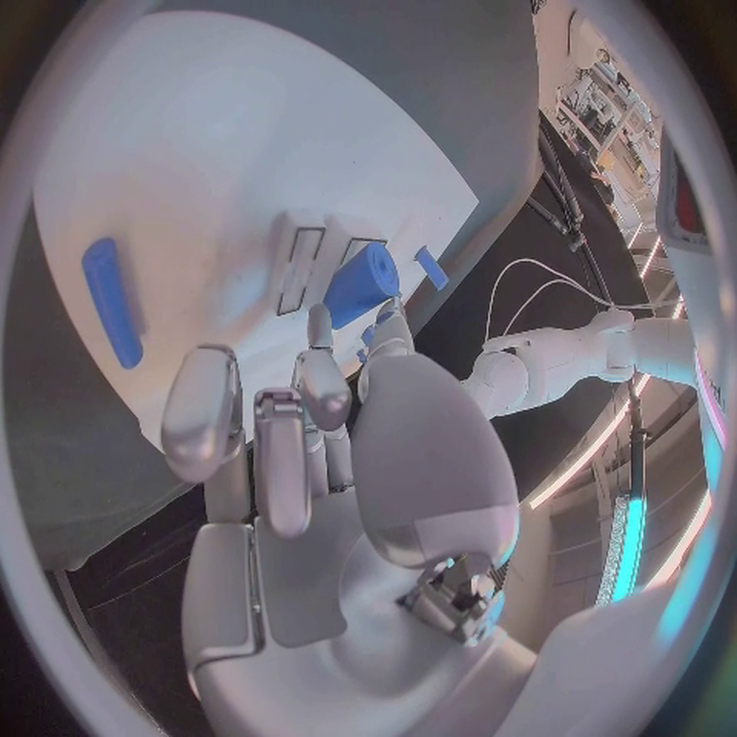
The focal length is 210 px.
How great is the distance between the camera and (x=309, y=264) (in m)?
0.113

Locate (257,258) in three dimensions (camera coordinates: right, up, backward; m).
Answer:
(-0.056, 0.047, -0.097)

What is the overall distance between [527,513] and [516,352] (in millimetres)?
2261

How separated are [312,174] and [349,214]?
0.127ft

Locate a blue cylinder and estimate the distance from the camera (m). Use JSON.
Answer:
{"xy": [363, 283], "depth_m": 0.115}

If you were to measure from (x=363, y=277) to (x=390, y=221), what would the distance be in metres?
0.066

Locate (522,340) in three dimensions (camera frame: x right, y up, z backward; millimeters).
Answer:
(278, 38, -291)

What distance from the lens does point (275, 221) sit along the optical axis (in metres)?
0.089

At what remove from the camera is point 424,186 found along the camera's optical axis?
138 mm

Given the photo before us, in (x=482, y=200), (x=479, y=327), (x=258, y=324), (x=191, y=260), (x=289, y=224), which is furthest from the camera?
(x=479, y=327)

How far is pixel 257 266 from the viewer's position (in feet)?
0.330

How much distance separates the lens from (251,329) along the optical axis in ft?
0.439

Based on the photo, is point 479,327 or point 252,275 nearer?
point 252,275

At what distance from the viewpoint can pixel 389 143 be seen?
0.300 ft

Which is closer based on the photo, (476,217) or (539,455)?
(476,217)

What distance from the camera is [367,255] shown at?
0.110 m

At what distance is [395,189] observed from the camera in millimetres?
124

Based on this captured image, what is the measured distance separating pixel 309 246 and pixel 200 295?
0.203 feet
